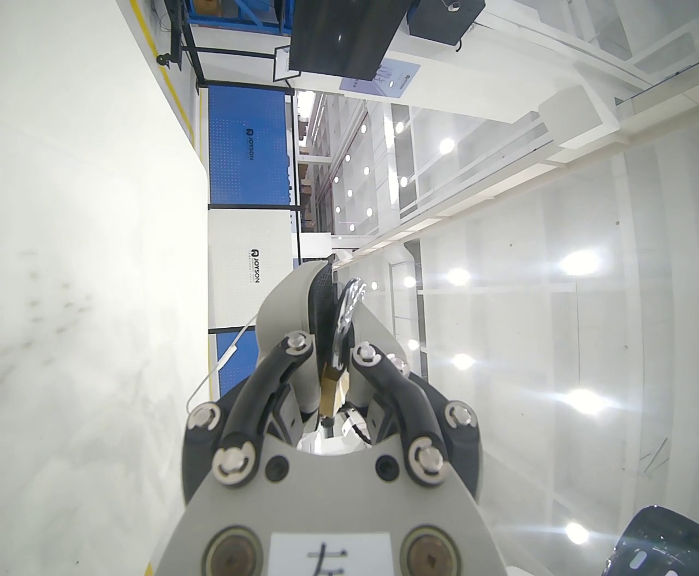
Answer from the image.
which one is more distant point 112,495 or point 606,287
point 606,287
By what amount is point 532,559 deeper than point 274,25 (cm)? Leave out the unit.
183
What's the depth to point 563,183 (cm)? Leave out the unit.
405
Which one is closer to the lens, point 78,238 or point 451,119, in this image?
point 78,238
